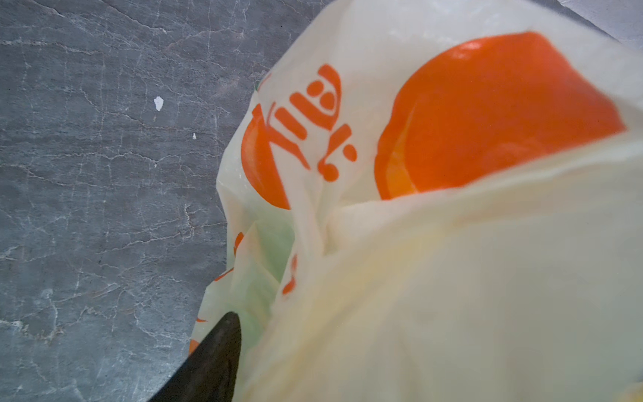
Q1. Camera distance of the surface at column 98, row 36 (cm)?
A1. Maybe 17.2 centimeters.

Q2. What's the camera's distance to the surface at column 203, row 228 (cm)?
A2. Its depth is about 17.4 centimeters.

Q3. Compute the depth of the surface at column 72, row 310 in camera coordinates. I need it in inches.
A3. Looks like 5.9 inches.

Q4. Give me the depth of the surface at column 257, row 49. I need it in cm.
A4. It's roughly 20.2 centimeters from the lens.

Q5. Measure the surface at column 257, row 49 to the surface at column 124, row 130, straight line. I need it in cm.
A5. Approximately 11.7 centimeters.

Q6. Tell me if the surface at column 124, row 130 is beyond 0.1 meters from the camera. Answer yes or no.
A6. yes

